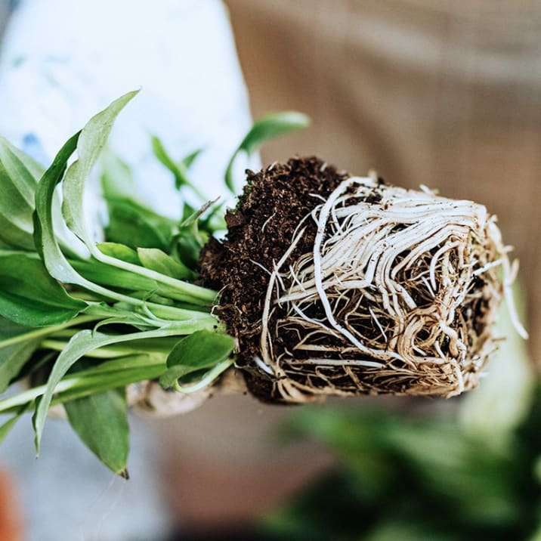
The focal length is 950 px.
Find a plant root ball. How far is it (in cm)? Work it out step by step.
Pixel: (355, 285)
Opposite edges: (201, 262), (498, 305)
Apparent size = √((498 - 201)² + (305 - 262)²) = 300 px
Real size ≈ 11.3 cm
Depth = focal length · real size / apparent size = 950 · 11.3 / 300 = 35.8 cm
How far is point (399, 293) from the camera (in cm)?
34.6
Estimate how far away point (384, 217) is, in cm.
35.3
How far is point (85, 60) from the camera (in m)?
0.491
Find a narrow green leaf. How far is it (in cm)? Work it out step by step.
Pixel: (79, 351)
Opposite edges: (32, 418), (180, 323)
Apparent size = √((180 - 32)² + (418 - 323)²) = 176 px
Real size ≈ 6.3 cm
Depth = focal length · real size / apparent size = 950 · 6.3 / 176 = 34.0 cm
